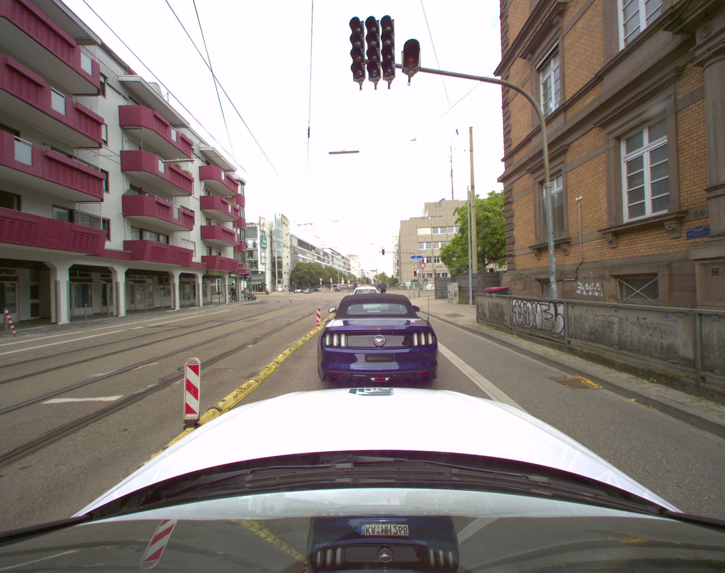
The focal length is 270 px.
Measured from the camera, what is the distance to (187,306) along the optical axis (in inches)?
999

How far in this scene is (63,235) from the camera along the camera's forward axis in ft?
39.9

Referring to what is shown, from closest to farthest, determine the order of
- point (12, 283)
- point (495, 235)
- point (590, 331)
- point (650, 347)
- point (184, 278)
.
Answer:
point (650, 347) → point (590, 331) → point (12, 283) → point (495, 235) → point (184, 278)

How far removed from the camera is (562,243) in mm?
8944

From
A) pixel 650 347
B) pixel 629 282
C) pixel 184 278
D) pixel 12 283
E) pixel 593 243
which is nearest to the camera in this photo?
pixel 650 347

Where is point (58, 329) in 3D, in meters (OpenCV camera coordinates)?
(-13.89, 1.99, 12.21)

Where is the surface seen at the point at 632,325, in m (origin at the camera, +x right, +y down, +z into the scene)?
(3.99, 0.60, 4.08)

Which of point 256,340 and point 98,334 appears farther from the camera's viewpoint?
point 98,334

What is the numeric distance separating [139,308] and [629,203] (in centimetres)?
3033

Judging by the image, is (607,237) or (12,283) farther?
(12,283)

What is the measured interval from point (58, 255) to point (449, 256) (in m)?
26.9

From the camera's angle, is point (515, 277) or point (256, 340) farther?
point (515, 277)

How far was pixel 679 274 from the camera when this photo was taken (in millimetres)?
5683

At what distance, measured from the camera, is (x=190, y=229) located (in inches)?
820

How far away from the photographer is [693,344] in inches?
131

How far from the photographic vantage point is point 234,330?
10055 mm

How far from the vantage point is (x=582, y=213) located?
829cm

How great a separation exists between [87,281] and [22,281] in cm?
343

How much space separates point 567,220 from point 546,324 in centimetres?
483

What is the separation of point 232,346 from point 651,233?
1058 centimetres

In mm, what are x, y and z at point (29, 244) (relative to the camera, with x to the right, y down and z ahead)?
(-13766, -1618, 11048)

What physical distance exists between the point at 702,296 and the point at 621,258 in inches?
86.7

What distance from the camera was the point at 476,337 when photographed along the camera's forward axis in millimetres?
7736
